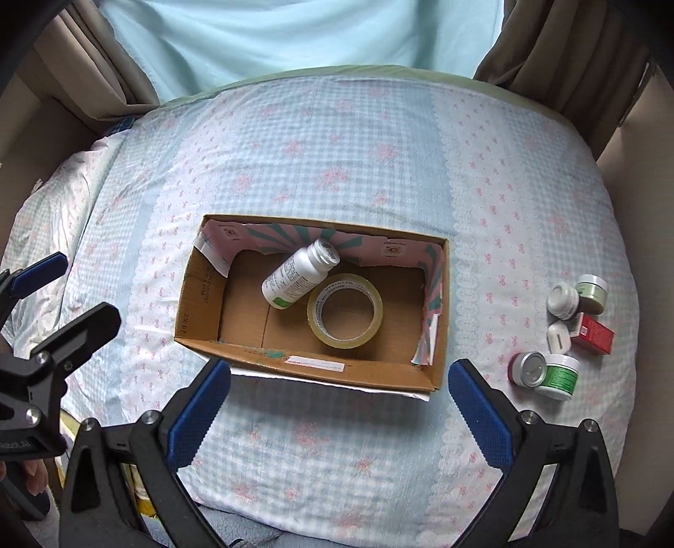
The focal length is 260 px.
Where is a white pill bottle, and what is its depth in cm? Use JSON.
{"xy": [298, 275], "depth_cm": 30.6}
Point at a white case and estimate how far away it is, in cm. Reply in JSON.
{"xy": [557, 334], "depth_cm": 29.4}
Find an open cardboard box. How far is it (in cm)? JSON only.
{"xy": [197, 312], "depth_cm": 31.3}
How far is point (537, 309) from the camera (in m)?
0.322
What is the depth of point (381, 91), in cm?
45.2
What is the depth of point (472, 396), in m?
0.086
